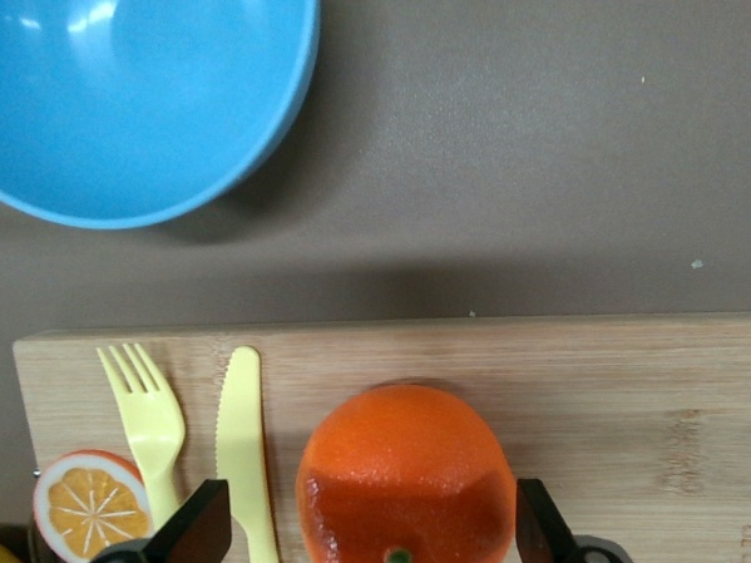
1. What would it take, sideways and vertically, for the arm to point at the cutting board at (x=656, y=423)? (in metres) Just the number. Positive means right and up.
(0.108, 0.014)
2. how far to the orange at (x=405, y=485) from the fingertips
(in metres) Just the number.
0.021
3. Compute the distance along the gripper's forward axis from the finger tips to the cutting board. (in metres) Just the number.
0.026
